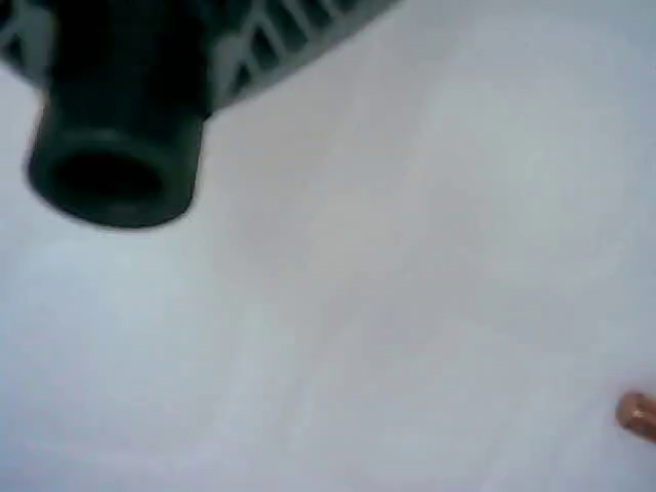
Input: The surface at <115, 386> — depth, in mm?
Output: 197
Input: Please tell me the depth of the surface at <39, 448> as seen from the camera. In mm, please.
Output: 185
Input: What's the depth of the surface at <32, 360> in this frame, in mm?
Output: 202
Input: Taking 300 millimetres as the threshold, is the surface at <88, 349> beyond it from the camera? Yes or no?
Output: No
Input: depth of the surface at <64, 318>
In mm, please.
Output: 212
Input: From the camera, how far is the surface at <23, 422>, in mm?
Output: 190
